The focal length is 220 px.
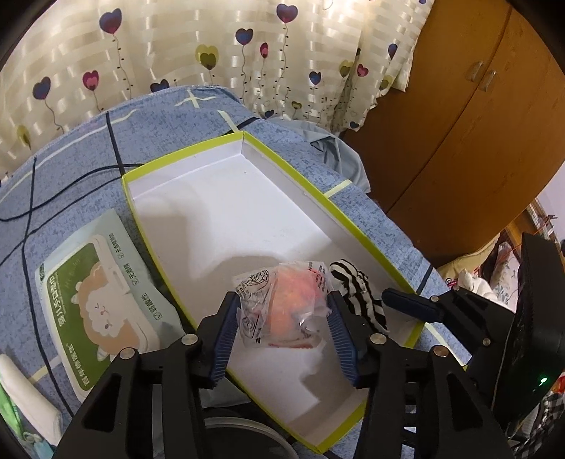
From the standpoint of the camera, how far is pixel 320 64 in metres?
0.527

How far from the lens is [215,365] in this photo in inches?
2.61

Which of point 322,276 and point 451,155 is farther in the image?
point 451,155

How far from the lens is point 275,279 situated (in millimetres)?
118

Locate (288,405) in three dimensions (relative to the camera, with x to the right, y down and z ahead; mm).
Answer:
(5, 127, 122)

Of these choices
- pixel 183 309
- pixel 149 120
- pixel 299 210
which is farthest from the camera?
pixel 149 120

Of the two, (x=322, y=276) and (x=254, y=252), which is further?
(x=254, y=252)

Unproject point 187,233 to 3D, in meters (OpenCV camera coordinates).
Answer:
(-0.085, 0.003, 0.184)

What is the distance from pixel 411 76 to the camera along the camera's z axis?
566mm

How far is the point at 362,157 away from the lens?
0.924 metres

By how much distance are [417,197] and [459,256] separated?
308mm

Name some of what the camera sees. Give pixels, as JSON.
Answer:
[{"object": "blue patterned bedspread", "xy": [68, 198]}]

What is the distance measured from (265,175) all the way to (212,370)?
0.215 m

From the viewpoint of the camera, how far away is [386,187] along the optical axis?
0.885 meters

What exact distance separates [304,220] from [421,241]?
850 mm

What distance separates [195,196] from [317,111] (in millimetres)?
640

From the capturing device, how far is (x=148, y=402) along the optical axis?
51mm

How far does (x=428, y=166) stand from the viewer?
0.687 metres
